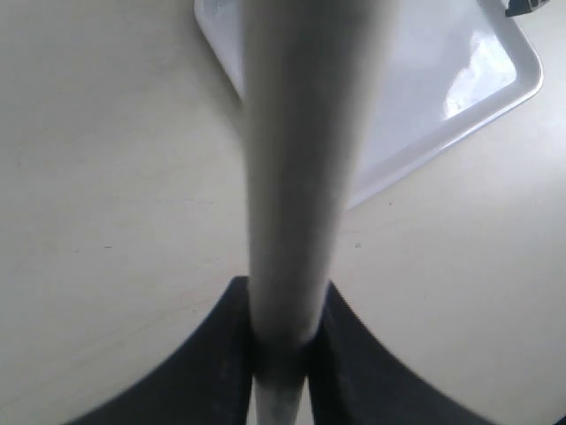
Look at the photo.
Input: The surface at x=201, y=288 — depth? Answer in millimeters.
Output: 285 millimeters
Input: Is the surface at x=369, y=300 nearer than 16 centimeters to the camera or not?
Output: no
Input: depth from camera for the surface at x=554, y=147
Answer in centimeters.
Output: 38.6 centimeters
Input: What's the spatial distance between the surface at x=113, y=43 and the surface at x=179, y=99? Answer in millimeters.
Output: 57 millimeters
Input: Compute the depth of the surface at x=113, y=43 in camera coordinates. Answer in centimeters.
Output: 30.0 centimeters
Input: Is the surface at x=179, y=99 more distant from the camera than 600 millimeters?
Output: no
